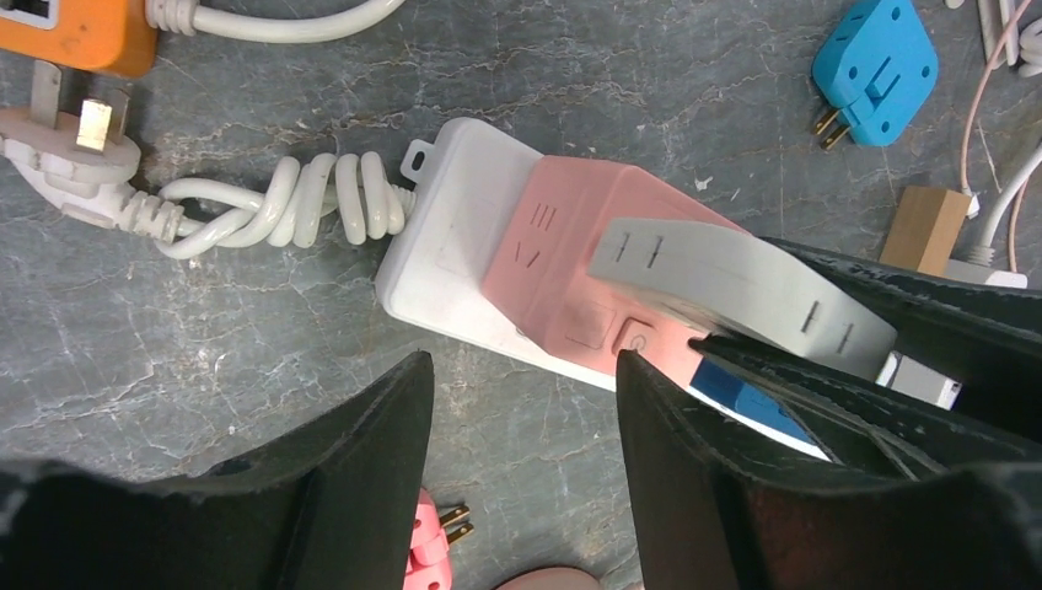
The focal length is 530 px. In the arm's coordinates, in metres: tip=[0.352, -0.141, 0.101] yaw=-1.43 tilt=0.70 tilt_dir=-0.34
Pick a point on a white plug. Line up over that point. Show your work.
White plug: pixel (70, 153)
Spot straight below the gripper: (466, 306)
Offset right in the picture: about -0.113 m
Offset up in the picture: about 0.057 m
Picture right, in the arm's axes = (cos(yaw), sin(yaw)) = (cos(-1.43), sin(-1.43)) = (0.140, -0.990)
Picture up, in the arm's axes = (-sin(yaw), cos(yaw)) = (0.990, 0.140)
Move = offset right * picture right + offset up * picture up = -0.113 * (0.140, -0.990) + 0.057 * (0.990, 0.140) = (0.041, 0.120) m
New position = tip + move = (0.352, -0.141) + (0.041, 0.120) = (0.393, -0.021) m
Distance to move = sqrt(0.041^2 + 0.120^2) = 0.127 m
Lined up before the move (within 0.02 m)? 0.127 >= 0.02, so no
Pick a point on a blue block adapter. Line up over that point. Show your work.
Blue block adapter: pixel (877, 55)
Spot straight below the gripper: (466, 306)
Offset right in the picture: about 0.216 m
Offset up in the picture: about 0.102 m
Picture right, in the arm's axes = (cos(yaw), sin(yaw)) = (cos(-1.43), sin(-1.43)) = (0.140, -0.990)
Picture up, in the arm's axes = (-sin(yaw), cos(yaw)) = (0.990, 0.140)
Move = offset right * picture right + offset up * picture up = 0.216 * (0.140, -0.990) + 0.102 * (0.990, 0.140) = (0.131, -0.200) m
New position = tip + move = (0.352, -0.141) + (0.131, -0.200) = (0.483, -0.341) m
Distance to move = sqrt(0.131^2 + (-0.200)^2) = 0.239 m
Lined up before the move (within 0.02 m)? 0.239 >= 0.02, so no
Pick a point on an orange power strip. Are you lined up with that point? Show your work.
Orange power strip: pixel (92, 36)
Spot straight below the gripper: (466, 306)
Offset right in the picture: about -0.101 m
Offset up in the picture: about 0.087 m
Picture right, in the arm's axes = (cos(yaw), sin(yaw)) = (cos(-1.43), sin(-1.43)) = (0.140, -0.990)
Picture up, in the arm's axes = (-sin(yaw), cos(yaw)) = (0.990, 0.140)
Move = offset right * picture right + offset up * picture up = -0.101 * (0.140, -0.990) + 0.087 * (0.990, 0.140) = (0.072, 0.112) m
New position = tip + move = (0.352, -0.141) + (0.072, 0.112) = (0.424, -0.029) m
Distance to move = sqrt(0.072^2 + 0.112^2) = 0.133 m
Lined up (within 0.02 m)? 0.133 >= 0.02, so no
